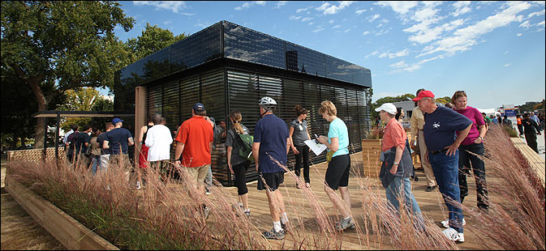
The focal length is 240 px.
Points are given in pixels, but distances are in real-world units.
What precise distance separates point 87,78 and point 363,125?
17409 mm

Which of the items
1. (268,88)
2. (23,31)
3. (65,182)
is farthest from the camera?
(23,31)

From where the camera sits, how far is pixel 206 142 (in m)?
3.76

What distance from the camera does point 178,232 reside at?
207cm

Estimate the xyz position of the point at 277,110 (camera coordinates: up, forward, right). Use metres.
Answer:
(0.45, 7.23, 0.15)

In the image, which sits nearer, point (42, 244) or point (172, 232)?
point (172, 232)

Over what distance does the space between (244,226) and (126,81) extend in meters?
9.89

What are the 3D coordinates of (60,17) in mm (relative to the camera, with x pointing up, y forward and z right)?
(6461, 14320, -12681)

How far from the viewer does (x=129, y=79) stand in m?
9.34

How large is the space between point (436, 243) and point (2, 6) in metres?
21.6

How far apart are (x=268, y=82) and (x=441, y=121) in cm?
496

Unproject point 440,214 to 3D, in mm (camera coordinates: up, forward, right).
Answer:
(-1217, 3289, 2290)

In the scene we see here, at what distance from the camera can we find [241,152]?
3.44 m

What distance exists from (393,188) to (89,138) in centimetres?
744

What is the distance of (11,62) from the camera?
537 inches

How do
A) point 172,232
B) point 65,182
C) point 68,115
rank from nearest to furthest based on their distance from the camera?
point 172,232, point 65,182, point 68,115

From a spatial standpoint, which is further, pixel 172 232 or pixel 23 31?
pixel 23 31

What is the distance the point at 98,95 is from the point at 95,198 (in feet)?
99.4

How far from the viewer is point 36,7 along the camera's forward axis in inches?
578

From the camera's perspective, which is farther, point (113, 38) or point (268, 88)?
point (113, 38)

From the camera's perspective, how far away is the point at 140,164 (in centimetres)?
497

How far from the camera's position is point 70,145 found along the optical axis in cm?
741

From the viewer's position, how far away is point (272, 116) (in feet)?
10.0
